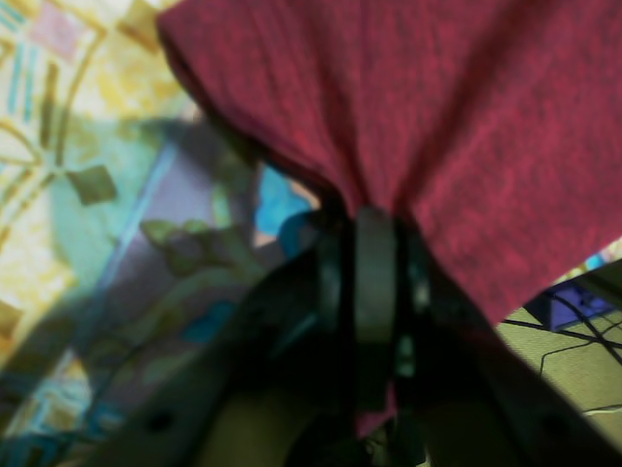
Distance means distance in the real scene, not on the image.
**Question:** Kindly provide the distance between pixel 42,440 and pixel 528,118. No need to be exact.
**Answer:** approximately 14cm

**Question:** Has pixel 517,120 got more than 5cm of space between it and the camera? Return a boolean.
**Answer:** true

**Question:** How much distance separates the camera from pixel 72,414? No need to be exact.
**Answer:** approximately 11cm

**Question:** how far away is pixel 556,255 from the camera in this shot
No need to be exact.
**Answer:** approximately 12cm

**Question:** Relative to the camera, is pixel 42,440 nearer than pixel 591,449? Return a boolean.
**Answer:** false

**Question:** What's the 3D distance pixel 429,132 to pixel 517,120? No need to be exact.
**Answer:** approximately 2cm

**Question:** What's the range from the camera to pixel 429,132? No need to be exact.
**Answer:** approximately 11cm

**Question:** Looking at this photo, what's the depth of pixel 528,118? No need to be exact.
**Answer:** approximately 11cm

